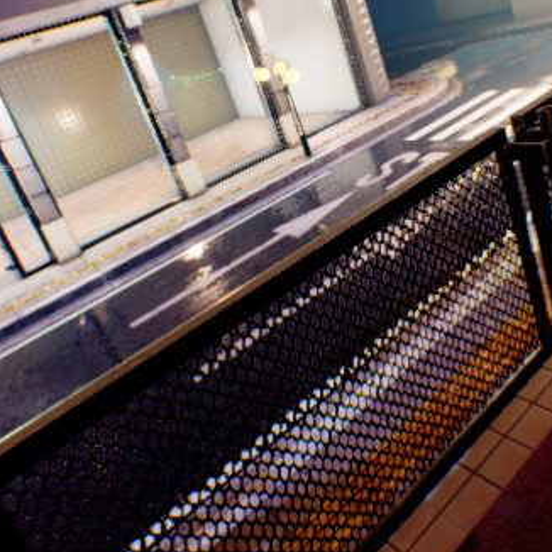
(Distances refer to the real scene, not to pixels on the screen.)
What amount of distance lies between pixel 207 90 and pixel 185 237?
35.8 ft

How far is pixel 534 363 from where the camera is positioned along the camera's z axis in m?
2.58

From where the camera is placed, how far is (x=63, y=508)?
5.23 meters

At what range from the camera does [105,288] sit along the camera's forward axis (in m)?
9.58

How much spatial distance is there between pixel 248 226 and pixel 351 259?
3106 mm

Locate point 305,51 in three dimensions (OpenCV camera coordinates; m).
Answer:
(0.88, -6.72, 15.19)

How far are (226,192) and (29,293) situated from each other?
411cm

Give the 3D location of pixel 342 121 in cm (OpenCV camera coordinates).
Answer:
(182, -423, 1400)

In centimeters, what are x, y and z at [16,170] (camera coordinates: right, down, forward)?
(-480, -207, 1036)

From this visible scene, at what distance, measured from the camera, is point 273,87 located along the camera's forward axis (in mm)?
12498

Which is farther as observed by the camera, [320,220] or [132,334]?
[320,220]

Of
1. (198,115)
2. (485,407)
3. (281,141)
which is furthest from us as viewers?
(198,115)

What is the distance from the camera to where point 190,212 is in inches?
438

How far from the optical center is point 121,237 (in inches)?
444

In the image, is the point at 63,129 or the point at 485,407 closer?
the point at 485,407

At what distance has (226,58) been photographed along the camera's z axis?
1907 centimetres

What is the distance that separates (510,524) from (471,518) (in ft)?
4.43

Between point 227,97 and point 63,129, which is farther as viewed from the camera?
point 227,97

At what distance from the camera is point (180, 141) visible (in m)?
11.6

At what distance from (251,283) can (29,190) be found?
9896 millimetres

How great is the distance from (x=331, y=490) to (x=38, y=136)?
16.2 metres

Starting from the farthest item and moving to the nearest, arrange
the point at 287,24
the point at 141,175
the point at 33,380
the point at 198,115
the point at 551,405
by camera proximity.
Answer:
1. the point at 198,115
2. the point at 141,175
3. the point at 287,24
4. the point at 33,380
5. the point at 551,405

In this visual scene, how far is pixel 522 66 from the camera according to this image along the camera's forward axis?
13450mm
